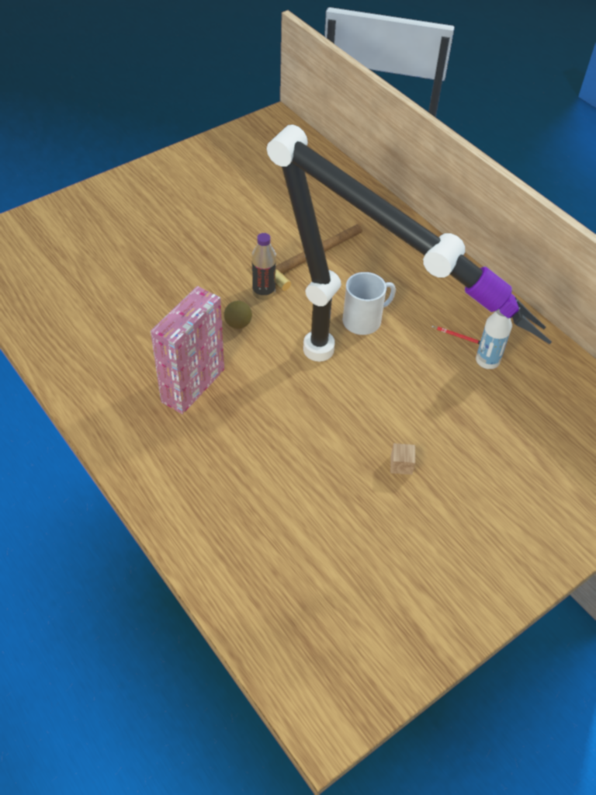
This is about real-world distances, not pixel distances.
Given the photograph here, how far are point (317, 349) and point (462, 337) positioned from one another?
345 mm

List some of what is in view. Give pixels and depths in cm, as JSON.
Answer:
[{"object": "mug", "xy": [365, 310], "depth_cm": 195.2}, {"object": "bottle", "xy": [264, 268], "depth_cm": 199.2}]

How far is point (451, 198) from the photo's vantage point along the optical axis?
2.156 m

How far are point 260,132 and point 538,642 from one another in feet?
5.358

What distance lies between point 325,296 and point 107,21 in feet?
10.720

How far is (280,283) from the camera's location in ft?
6.822

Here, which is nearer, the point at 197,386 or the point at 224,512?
the point at 224,512

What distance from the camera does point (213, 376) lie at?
1.899 metres

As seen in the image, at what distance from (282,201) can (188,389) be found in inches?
27.97

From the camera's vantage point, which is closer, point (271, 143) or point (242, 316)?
point (271, 143)

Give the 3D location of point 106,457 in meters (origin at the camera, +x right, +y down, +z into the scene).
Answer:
(-0.389, 0.122, 1.784)

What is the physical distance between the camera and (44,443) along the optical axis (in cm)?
281.5

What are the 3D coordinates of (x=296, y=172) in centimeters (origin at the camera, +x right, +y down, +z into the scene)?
(-0.4, -41.6, 162.3)

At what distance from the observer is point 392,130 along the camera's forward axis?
7.286 ft

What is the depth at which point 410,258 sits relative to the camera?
7.143ft

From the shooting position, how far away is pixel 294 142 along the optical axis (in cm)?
158.5

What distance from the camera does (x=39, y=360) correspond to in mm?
1936
